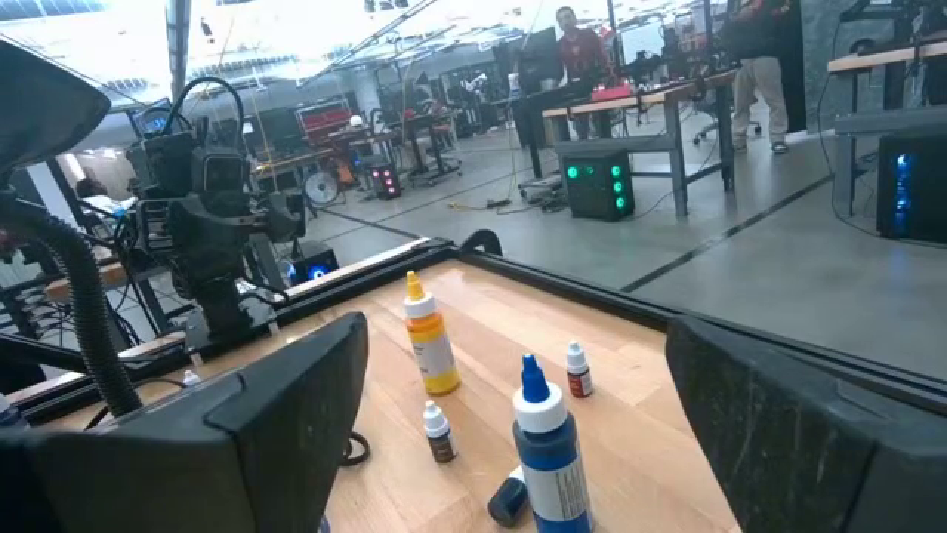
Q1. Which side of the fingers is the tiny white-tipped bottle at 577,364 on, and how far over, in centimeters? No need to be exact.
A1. 7cm right

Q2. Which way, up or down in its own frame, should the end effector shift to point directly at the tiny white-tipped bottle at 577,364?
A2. down

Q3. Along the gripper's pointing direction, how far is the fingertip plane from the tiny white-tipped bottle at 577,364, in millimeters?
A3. about 239mm

